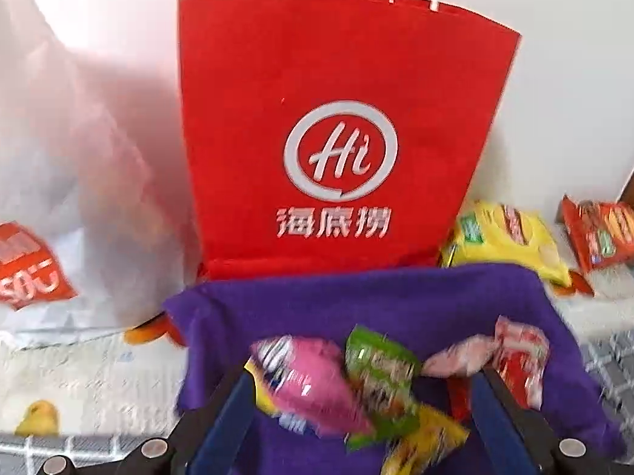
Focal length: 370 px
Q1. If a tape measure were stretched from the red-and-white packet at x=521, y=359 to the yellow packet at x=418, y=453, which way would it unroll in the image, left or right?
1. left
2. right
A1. 1.

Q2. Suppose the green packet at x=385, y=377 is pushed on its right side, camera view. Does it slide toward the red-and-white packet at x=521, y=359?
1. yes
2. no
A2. 2.

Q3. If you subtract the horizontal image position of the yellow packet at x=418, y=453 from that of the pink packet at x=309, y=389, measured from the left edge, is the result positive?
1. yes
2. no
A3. 2.

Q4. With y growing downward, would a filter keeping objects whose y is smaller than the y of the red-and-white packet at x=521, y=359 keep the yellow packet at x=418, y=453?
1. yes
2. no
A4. 2.

